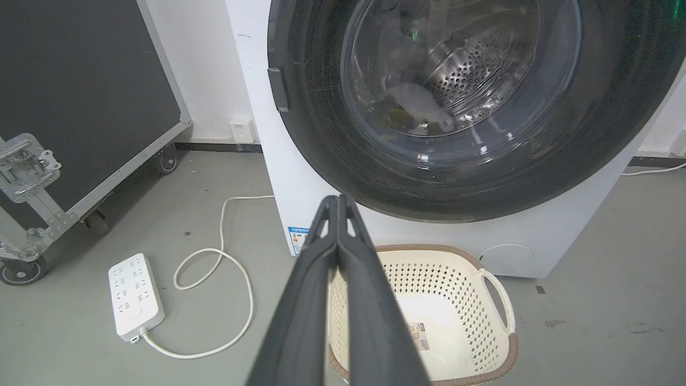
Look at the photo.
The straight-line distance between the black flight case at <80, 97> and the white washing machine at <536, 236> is 116.1 cm.
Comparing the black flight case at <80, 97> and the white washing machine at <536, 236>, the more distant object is the black flight case.
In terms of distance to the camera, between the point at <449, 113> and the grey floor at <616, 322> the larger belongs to the grey floor at <616, 322>.
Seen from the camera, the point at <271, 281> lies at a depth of 66.0 cm.
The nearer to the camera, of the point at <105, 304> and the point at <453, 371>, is the point at <453, 371>.
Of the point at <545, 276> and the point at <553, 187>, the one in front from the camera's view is the point at <553, 187>.
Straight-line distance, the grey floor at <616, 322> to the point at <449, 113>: 59.0 cm.
